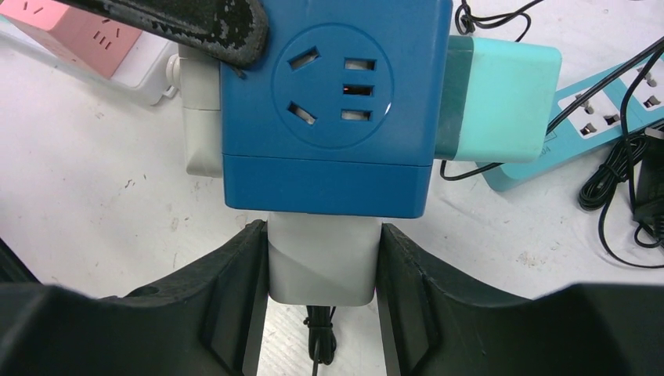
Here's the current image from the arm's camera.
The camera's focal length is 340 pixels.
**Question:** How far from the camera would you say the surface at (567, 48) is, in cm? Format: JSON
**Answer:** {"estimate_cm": 29.0}

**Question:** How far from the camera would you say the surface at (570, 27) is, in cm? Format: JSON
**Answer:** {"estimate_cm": 29.5}

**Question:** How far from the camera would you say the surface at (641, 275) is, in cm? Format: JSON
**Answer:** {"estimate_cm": 23.5}

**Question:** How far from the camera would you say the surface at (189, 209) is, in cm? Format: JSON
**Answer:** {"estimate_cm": 28.9}

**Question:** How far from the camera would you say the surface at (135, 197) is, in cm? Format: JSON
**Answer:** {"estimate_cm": 29.9}

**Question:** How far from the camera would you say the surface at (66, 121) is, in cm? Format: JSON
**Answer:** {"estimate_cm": 33.0}

